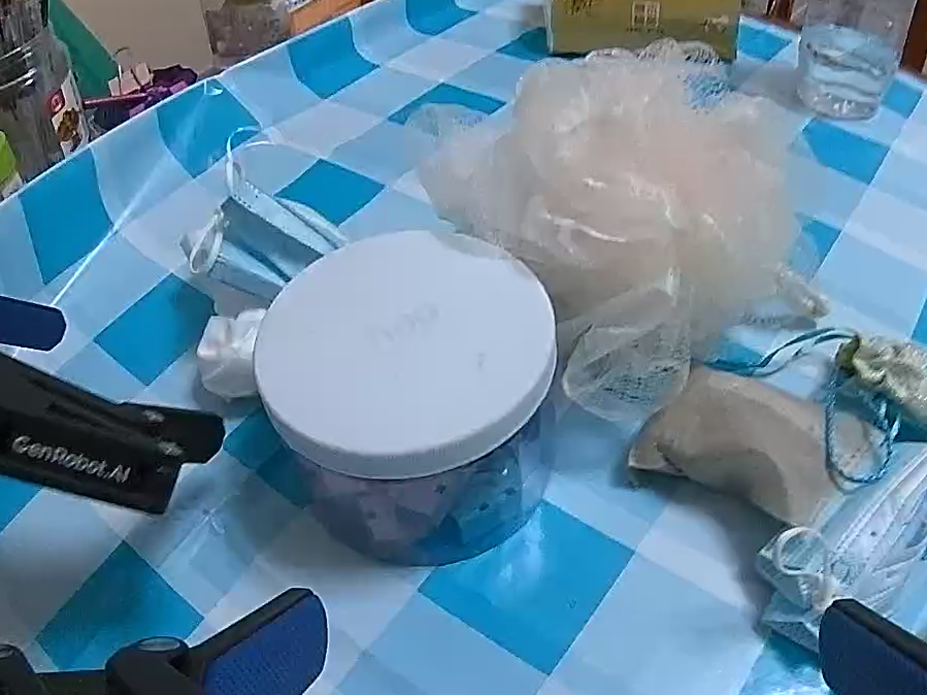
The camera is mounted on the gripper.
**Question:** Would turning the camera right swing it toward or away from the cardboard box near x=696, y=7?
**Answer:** toward

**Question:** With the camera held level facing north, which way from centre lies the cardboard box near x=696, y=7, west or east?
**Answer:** east

